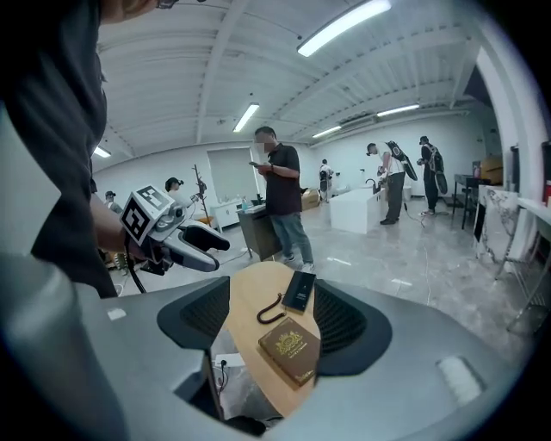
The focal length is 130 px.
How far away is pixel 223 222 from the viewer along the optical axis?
370.9cm

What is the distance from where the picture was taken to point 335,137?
4.37 metres

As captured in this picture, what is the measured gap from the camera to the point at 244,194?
4470 mm

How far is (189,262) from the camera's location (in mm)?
160

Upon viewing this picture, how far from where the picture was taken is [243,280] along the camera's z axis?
81.6 centimetres

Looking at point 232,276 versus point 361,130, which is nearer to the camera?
point 232,276

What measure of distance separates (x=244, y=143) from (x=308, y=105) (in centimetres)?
248.1

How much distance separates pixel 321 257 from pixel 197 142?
13.589 ft

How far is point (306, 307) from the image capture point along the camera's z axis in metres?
0.54

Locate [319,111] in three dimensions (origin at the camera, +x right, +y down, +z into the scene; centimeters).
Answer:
(131.3, -302.2, 300.6)

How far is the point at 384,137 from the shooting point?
3196 mm

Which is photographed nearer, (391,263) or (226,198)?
(391,263)

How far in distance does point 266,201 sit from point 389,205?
2.33 meters

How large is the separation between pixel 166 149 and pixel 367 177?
21.983ft

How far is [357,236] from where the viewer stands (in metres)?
1.90

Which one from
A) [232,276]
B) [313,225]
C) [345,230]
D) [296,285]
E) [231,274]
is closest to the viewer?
[296,285]

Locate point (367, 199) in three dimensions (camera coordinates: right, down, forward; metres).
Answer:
(1.522, -0.293, 1.854)

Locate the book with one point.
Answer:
(291, 348)
